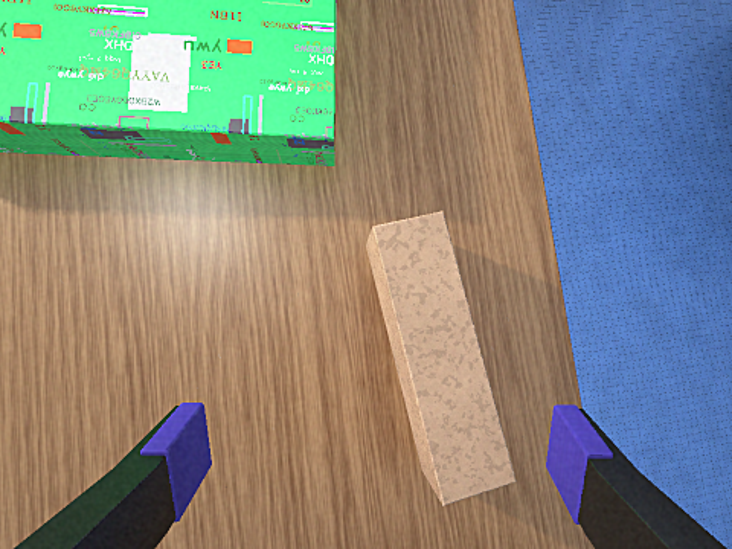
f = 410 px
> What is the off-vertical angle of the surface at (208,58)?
~90 deg
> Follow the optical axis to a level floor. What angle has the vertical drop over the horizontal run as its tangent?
~82 deg
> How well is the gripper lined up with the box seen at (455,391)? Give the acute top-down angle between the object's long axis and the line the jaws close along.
~75 deg
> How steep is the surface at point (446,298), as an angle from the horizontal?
~0 deg
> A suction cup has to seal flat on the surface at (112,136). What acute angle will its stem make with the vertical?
~90 deg
